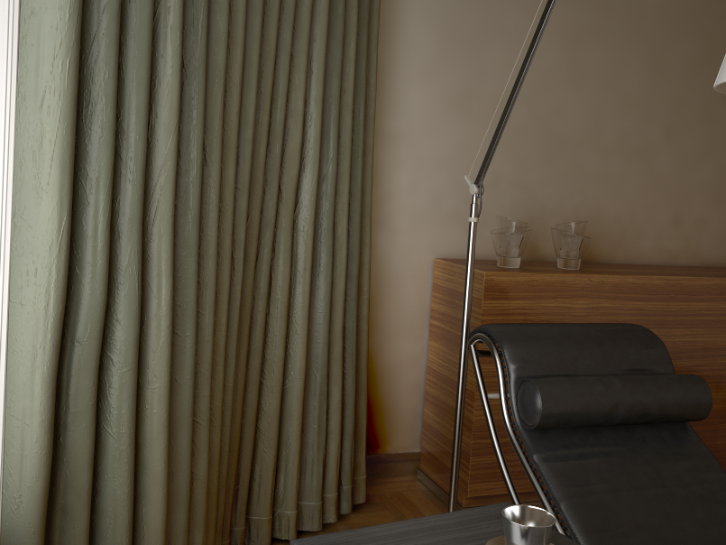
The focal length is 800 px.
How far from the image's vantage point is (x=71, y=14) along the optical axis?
4.91 ft

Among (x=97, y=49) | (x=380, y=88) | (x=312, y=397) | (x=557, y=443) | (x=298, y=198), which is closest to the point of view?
(x=97, y=49)

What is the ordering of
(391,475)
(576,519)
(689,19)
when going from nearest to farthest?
(576,519) → (391,475) → (689,19)

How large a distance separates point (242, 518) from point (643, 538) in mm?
1168

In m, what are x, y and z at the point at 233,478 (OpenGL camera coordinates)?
(-0.38, -0.60, -2.35)

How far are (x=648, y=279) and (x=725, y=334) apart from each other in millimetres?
456

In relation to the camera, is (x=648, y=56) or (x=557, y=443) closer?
(x=557, y=443)

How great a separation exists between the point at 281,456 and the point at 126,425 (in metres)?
0.90

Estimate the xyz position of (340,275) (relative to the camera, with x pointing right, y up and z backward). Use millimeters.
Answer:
(-76, -10, -2690)

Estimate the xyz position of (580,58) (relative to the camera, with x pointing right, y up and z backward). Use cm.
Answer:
(92, 91, -333)

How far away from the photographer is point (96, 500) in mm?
1785

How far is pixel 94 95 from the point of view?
1.59m

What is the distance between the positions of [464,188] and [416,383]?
819 millimetres

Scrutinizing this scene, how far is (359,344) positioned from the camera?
288 cm

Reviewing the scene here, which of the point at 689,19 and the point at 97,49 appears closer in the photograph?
the point at 97,49

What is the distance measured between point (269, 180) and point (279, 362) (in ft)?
1.88

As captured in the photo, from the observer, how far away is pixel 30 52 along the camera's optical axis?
150 cm

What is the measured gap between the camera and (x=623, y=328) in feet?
7.94

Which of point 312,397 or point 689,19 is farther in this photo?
point 689,19

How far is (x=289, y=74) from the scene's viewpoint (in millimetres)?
2307

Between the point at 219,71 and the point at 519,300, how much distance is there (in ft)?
4.69

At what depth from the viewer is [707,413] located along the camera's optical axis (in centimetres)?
224

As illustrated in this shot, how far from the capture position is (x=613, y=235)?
3500mm
